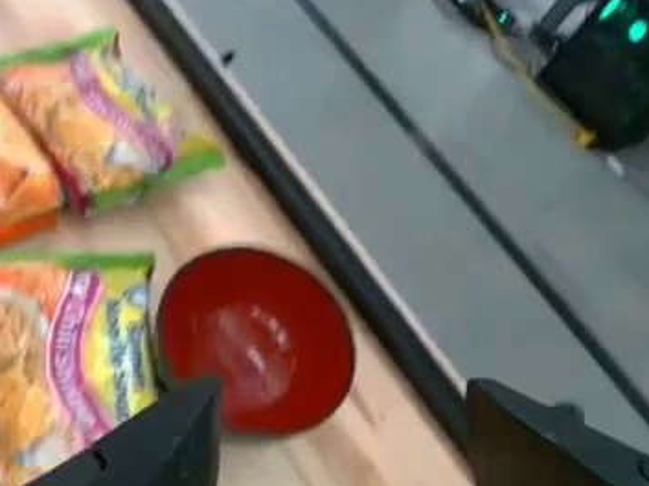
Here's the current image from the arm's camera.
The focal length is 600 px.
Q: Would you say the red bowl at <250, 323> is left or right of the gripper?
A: left
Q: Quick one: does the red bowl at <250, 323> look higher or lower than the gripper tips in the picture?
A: higher
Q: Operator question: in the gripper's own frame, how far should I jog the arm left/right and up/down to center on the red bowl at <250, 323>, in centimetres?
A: left by 3.5 centimetres, down by 8.5 centimetres
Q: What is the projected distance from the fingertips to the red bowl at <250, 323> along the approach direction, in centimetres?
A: approx. 23.9 centimetres
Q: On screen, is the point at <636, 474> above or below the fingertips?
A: below
